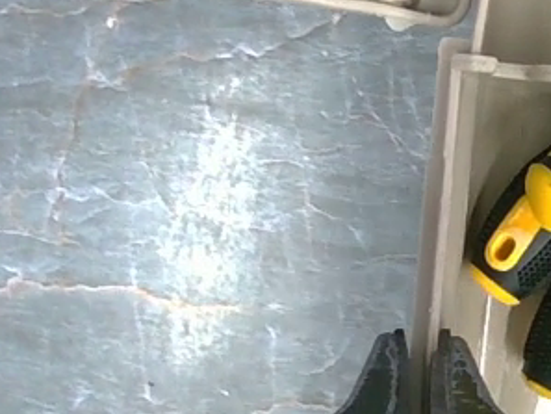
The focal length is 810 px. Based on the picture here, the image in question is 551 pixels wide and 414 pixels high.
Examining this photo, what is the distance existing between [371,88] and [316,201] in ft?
0.12

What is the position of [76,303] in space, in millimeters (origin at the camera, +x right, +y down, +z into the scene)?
(-58, 29, 256)

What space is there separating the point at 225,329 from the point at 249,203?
40 millimetres

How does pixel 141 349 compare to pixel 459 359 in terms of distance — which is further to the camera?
pixel 141 349

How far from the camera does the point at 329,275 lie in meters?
0.24

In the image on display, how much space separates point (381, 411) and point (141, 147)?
15.9 cm

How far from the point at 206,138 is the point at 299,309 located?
5.7cm

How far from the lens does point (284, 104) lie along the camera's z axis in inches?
9.35

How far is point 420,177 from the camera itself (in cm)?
23.5

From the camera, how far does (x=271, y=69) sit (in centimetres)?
23.7

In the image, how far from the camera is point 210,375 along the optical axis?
0.25 meters

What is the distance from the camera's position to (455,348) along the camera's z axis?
0.13m

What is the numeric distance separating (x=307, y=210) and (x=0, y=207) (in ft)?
0.29

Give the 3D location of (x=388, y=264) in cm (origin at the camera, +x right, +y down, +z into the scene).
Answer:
(3.4, 1.7, 23.9)

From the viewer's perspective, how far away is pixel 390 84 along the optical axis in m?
0.23

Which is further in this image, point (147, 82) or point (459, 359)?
point (147, 82)

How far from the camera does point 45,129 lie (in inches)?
9.82

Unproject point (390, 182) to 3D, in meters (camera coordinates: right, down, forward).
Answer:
(0.034, -0.007, 0.236)

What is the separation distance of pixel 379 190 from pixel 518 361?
0.211 ft

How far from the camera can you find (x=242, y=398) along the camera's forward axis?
0.25 metres
